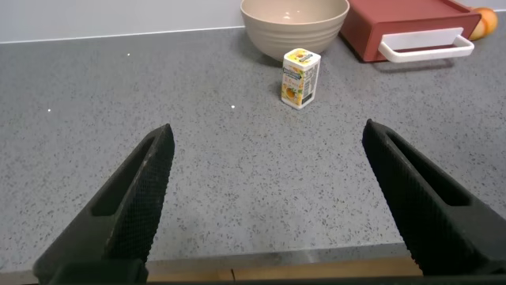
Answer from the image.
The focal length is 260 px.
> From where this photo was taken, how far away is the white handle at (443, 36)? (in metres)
0.462 metres.
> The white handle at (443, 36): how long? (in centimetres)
15.5 centimetres.
